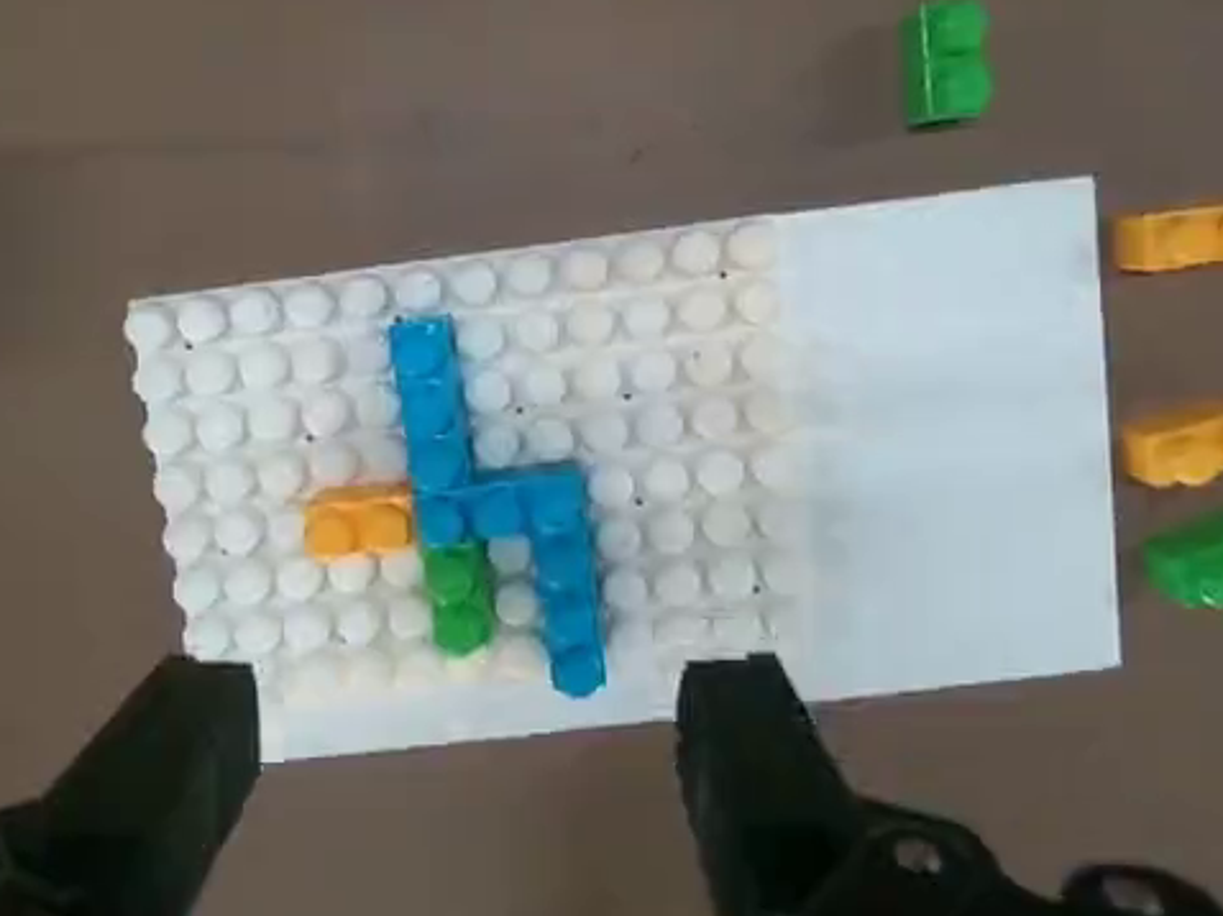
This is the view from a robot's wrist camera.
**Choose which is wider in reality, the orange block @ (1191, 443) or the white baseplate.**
The white baseplate

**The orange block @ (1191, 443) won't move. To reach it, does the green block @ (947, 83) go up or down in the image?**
Down

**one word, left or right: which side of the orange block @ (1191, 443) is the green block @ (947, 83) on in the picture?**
Left

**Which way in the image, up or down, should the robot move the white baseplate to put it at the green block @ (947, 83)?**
Up

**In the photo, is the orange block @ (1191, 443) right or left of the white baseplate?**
Right

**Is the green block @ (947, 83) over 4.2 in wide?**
No

